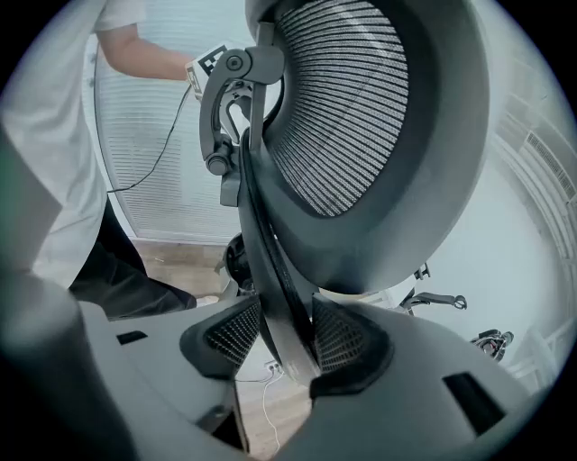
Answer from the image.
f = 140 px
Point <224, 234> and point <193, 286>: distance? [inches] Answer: 22.1 inches.
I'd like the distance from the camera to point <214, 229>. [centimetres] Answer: 119.2 centimetres.
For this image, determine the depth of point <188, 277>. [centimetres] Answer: 93.8 centimetres.
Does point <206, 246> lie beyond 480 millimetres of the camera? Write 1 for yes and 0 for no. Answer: 1
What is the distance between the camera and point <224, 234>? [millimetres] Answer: 1274 millimetres.
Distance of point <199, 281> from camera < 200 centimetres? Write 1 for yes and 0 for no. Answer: 1
